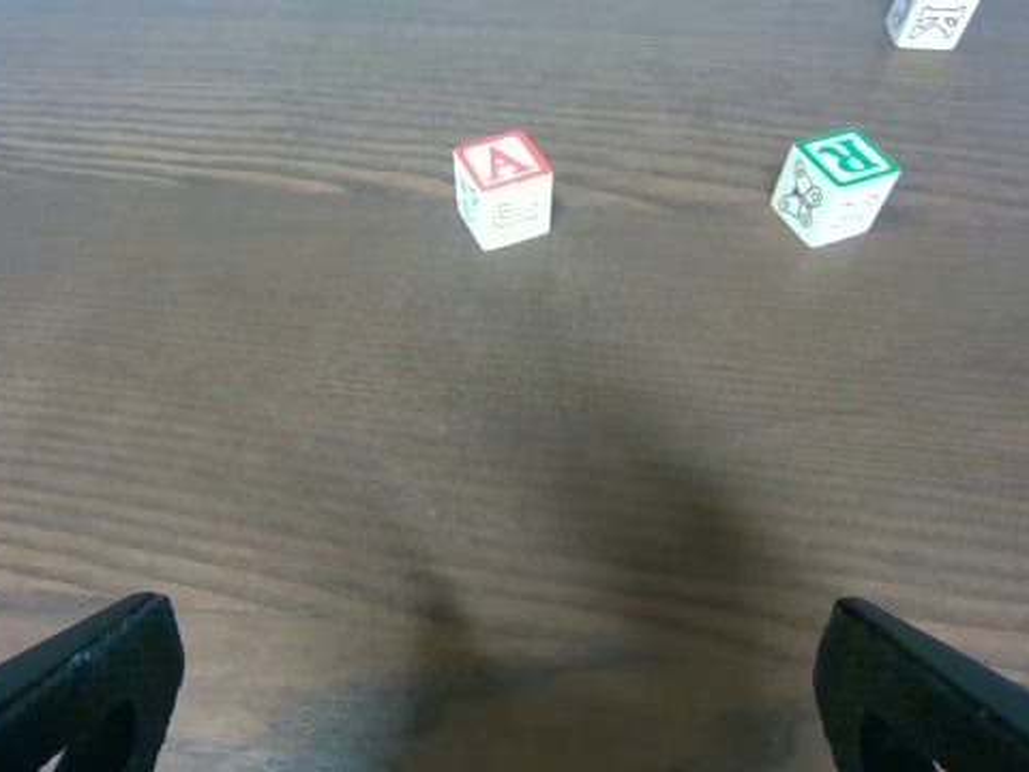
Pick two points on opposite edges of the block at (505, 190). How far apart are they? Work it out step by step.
Actual size ≈ 4.0 cm
Opposite edges: (492, 138), (518, 242)
Size in pixels = √((518 - 492)² + (242 - 138)²) = 107 px
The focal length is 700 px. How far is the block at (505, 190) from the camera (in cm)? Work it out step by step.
Depth = focal length · actual size / size in pixels = 700 · 4.0 / 107 = 26.2 cm
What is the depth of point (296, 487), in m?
0.219
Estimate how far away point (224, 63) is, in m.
0.359
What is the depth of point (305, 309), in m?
0.260
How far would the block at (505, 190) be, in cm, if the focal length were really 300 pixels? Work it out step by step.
Depth = focal length · actual size / size in pixels = 300 · 4.0 / 107 = 11.2 cm
